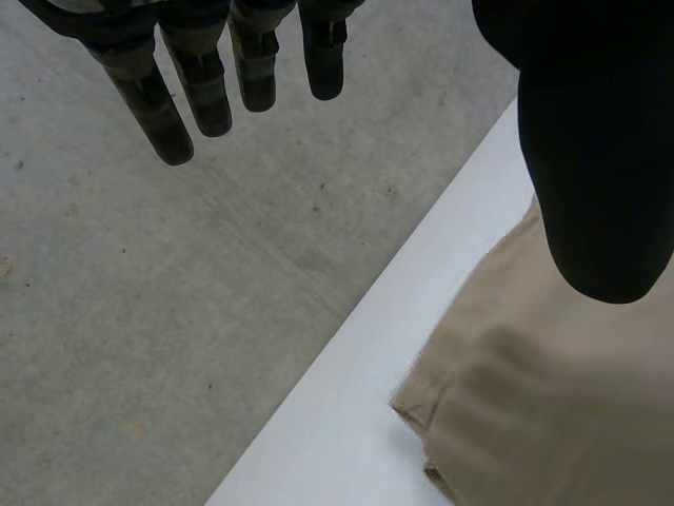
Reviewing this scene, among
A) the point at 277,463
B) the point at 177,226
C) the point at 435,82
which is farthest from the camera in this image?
the point at 435,82

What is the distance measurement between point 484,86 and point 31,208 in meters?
0.774

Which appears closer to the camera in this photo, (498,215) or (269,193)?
(498,215)

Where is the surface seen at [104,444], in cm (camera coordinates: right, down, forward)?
(-31.5, 25.4, 55.4)

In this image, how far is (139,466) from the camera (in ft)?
1.852

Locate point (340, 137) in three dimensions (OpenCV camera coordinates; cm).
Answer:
(0.4, -19.8, 68.8)

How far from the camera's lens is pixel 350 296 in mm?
674

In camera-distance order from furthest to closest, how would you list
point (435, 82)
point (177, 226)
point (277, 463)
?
1. point (435, 82)
2. point (177, 226)
3. point (277, 463)

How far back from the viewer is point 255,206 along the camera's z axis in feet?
2.093

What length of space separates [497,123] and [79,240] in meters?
0.722

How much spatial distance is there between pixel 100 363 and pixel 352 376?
0.348m

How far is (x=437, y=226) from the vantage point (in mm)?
625

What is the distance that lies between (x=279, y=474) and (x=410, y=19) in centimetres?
75.6

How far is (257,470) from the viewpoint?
514 mm

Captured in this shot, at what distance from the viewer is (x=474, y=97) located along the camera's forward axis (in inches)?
30.49

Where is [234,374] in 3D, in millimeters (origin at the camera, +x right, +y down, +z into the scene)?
(-154, 175, 611)

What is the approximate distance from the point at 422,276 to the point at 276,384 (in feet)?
0.924

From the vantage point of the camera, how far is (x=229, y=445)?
0.601 m

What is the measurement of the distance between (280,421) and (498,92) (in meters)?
0.705

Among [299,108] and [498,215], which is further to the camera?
[299,108]

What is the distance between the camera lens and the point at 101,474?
0.550 m

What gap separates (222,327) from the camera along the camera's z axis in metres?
0.611

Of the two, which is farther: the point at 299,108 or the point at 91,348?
the point at 299,108
